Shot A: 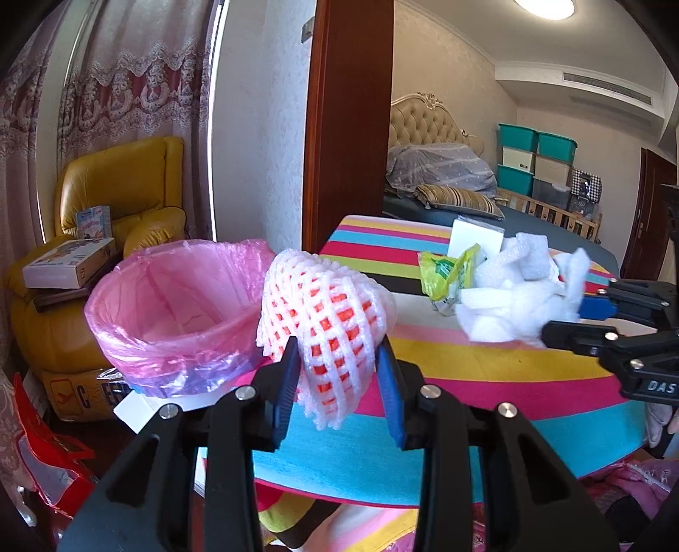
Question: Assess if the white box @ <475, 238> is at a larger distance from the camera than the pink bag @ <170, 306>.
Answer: No

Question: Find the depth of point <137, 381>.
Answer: The camera is 17.6 cm from point <137, 381>.

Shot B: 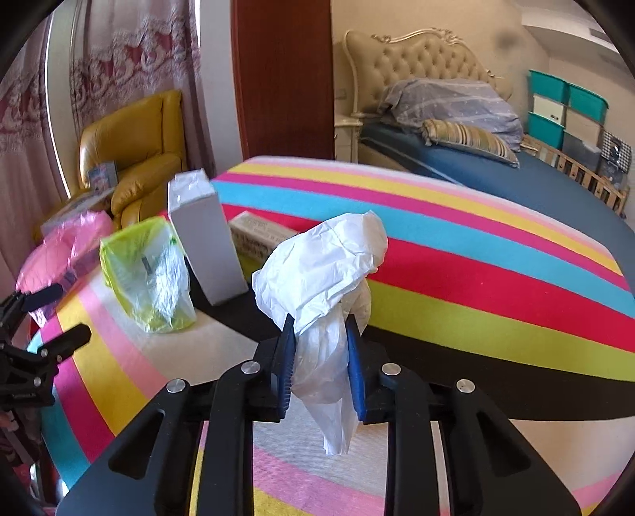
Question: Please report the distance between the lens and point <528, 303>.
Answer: I'd say 16.4 cm.

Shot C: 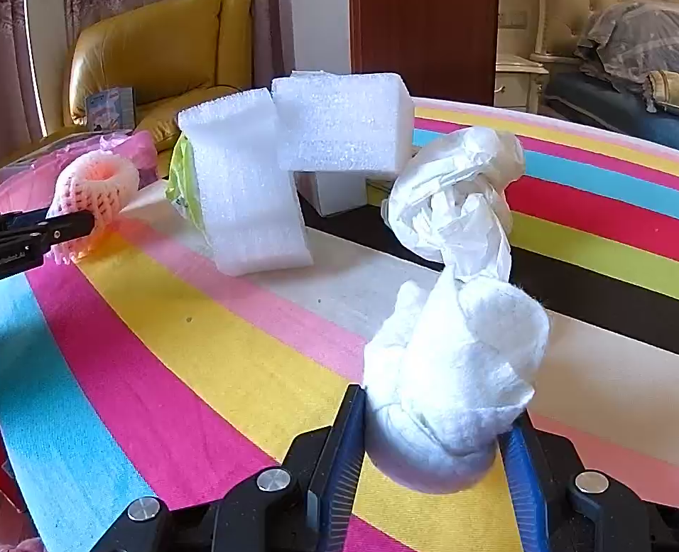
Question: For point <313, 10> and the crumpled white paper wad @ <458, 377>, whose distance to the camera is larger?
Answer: Point <313, 10>, by depth.

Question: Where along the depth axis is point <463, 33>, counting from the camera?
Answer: 69.5 cm.

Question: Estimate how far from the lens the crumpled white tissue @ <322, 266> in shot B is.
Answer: Approximately 11.5 cm.

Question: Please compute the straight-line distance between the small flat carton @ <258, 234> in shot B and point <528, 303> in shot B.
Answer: Looks like 25.4 cm.

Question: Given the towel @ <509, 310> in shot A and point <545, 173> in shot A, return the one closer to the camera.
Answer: The towel @ <509, 310> in shot A is closer to the camera.

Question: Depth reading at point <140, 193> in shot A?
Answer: Around 99.5 cm.

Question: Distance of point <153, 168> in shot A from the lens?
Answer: Roughly 101.3 cm.

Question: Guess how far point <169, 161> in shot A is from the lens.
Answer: It's 108.0 cm away.

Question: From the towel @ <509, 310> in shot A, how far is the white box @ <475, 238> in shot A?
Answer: I'd say 16.9 cm.

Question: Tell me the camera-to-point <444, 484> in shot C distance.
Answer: Maybe 10.0 cm.

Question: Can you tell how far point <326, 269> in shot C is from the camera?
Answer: It's about 24.8 cm away.

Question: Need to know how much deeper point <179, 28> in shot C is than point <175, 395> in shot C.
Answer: Roughly 118.7 cm farther from the camera.

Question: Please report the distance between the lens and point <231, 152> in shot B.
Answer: Maybe 135.1 cm.

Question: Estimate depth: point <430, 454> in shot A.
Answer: Point <430, 454> in shot A sits about 5.7 cm away.

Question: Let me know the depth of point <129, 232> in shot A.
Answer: Looks like 95.5 cm.

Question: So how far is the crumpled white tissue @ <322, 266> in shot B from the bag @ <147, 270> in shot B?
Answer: They're about 13.8 cm apart.

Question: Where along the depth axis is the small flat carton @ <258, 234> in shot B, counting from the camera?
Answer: About 19.3 cm.

